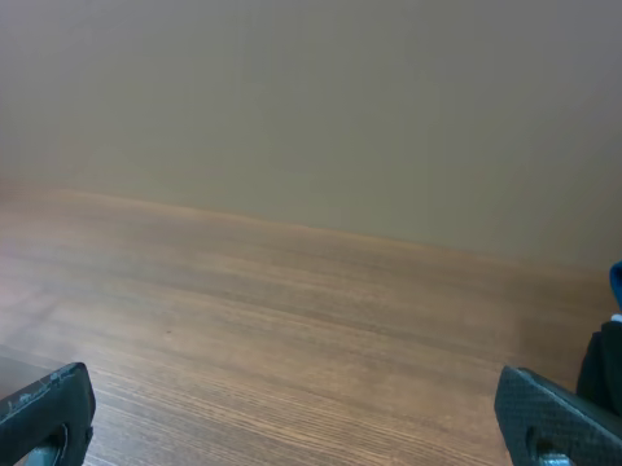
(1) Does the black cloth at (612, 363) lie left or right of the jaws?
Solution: Right
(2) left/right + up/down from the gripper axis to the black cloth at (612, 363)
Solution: 257 mm right and 174 mm down
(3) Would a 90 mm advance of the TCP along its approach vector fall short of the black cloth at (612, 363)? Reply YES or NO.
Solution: YES
